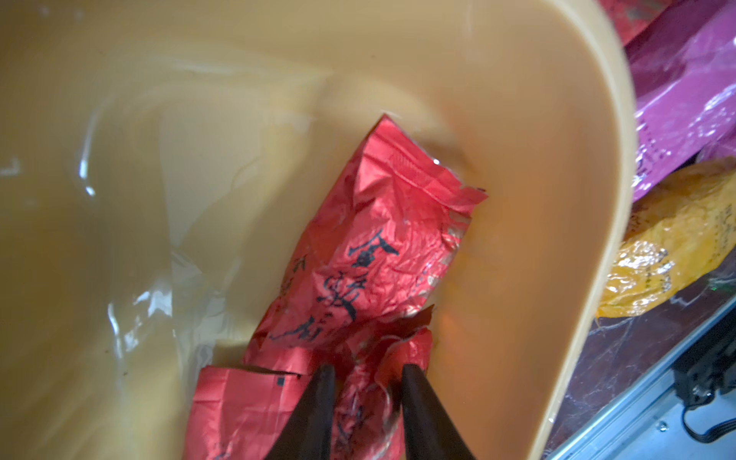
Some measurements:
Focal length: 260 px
depth of the point at (193,172) ... 93mm
distance from camera to the red tea bag near (366,401) ... 88mm
the point at (62,176) camera range ... 85mm
farther from camera (the point at (314,418) vs the point at (63,237)) ... The point at (63,237)
depth of the point at (568,277) ... 79mm
